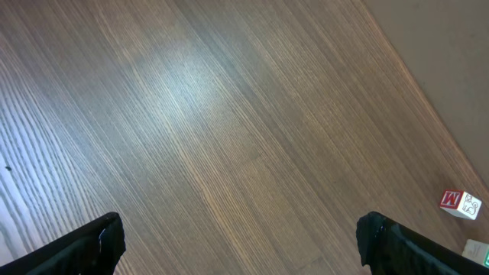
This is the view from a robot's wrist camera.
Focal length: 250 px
In this image, the cube located at (459, 202) sits on the gripper's right.
Measured along the approach axis, the fingertips are short of the cube located at (459, 202) by 20.3 cm.
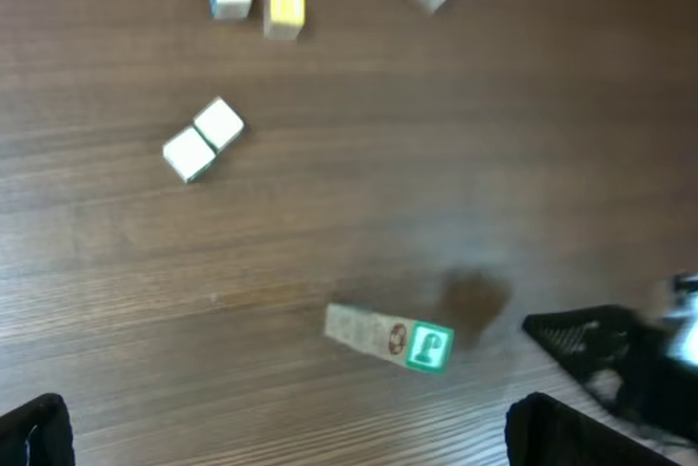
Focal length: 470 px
In this image, the cube located at (190, 156) sits on the gripper's left.
Measured along the approach axis, the fingertips are short of the cube located at (190, 156) by 30.0 cm.
